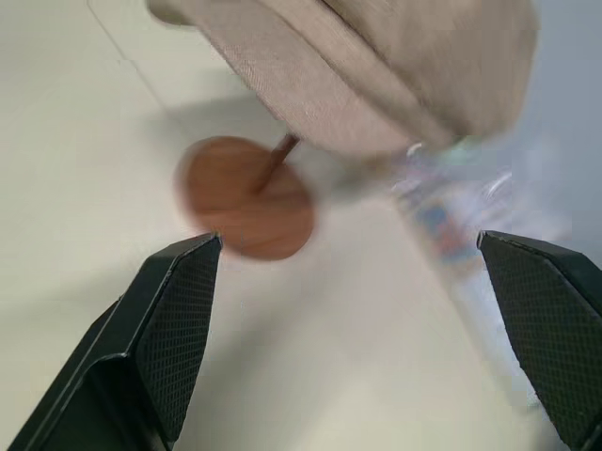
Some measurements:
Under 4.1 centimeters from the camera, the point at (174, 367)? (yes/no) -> no
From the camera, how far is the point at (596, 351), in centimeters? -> 6.3 centimeters
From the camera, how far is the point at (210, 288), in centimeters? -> 9.6 centimeters
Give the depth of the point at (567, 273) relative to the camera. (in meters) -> 0.071 meters
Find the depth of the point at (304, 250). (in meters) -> 0.418 meters
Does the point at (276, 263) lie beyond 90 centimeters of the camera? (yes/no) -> no
